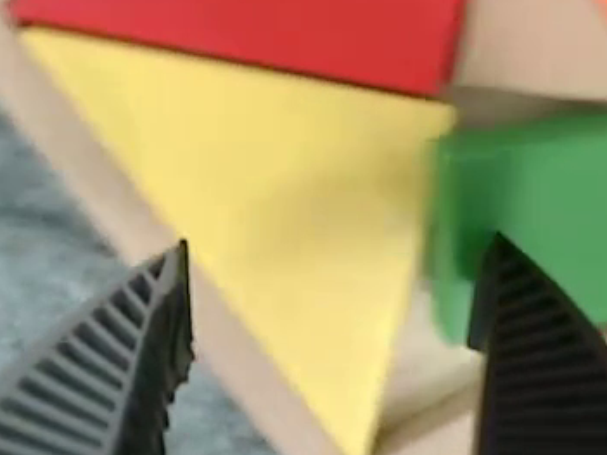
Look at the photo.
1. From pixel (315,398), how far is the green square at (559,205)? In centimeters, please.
5.1 cm
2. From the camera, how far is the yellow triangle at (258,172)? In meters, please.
0.120 m
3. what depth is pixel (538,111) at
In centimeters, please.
12.0 cm
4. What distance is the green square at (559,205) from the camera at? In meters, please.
0.121 m
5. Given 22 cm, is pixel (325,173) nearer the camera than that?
Yes
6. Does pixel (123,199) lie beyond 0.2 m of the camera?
No
